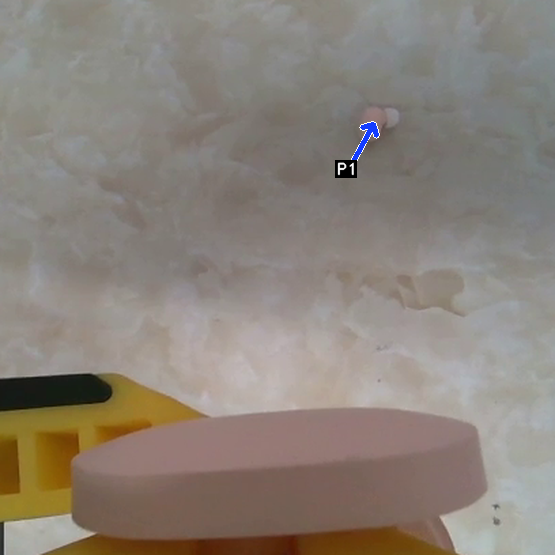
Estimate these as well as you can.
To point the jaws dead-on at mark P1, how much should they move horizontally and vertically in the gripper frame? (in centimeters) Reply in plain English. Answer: About 8 cm right and 4 cm up.
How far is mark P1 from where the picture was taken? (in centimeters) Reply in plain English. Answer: The camera is 34 cm from mark P1.
